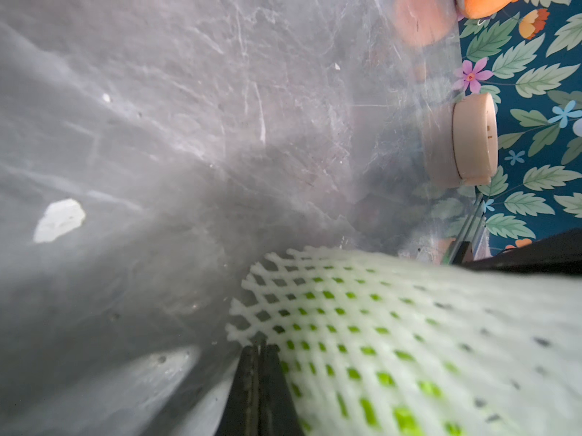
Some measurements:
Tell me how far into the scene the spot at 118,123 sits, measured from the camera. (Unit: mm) About 74 mm
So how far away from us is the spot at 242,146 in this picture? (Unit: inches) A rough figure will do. About 4 in
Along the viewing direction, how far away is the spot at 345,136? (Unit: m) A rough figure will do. About 0.18 m
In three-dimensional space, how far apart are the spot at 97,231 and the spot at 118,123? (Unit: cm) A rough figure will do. About 3 cm
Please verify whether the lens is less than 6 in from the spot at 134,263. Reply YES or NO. YES
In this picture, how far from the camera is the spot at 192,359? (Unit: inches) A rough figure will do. About 4 in
